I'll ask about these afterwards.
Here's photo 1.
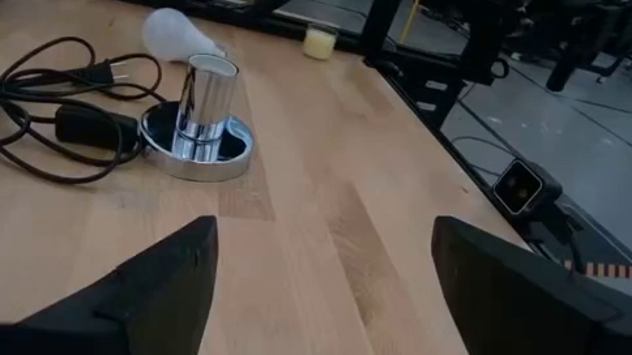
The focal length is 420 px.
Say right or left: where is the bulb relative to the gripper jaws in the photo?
left
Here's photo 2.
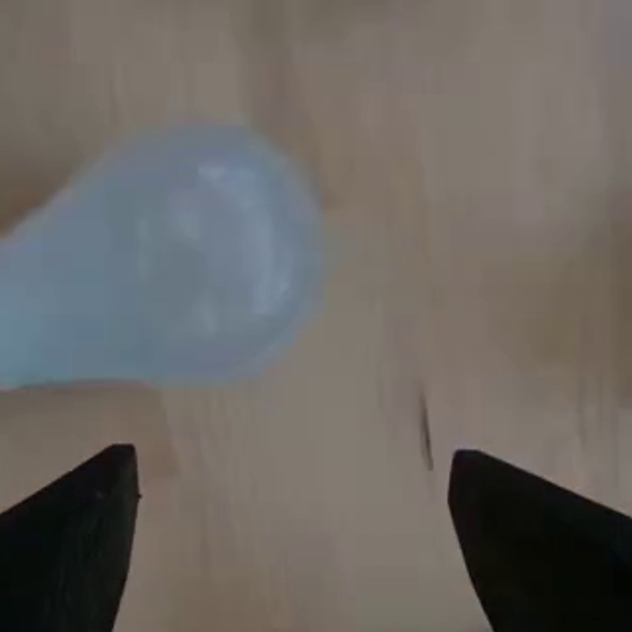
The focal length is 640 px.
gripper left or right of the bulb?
right
